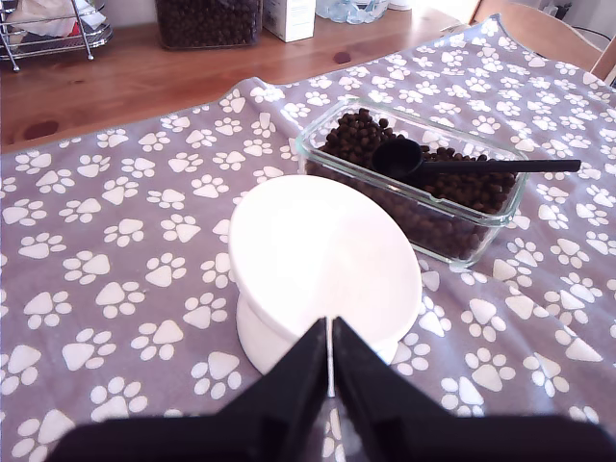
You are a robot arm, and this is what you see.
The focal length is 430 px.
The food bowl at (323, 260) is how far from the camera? 0.309 m
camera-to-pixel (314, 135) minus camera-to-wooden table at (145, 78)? -0.149 m
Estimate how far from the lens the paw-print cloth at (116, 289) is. 0.323 m
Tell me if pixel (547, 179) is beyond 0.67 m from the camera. Nope
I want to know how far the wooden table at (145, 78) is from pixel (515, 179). 0.445 m
